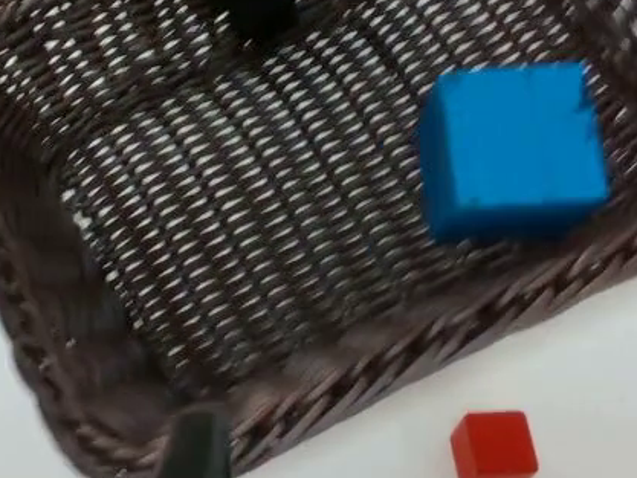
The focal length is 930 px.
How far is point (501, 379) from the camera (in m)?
0.47
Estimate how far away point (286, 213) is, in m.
0.49
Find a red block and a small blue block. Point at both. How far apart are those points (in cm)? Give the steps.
Red block: pixel (494, 449), depth: about 42.0 cm
Small blue block: pixel (510, 147), depth: about 42.8 cm
Difference across the image: about 13.7 cm
Depth difference = 42.8 - 42.0 = 0.8 cm
Total distance = sqrt(difference across the image^2 + depth difference^2) = sqrt(13.7^2 + 0.8^2) = 13.7 cm
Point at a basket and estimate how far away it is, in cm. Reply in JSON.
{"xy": [188, 200], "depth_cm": 49.5}
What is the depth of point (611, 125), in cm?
48.5
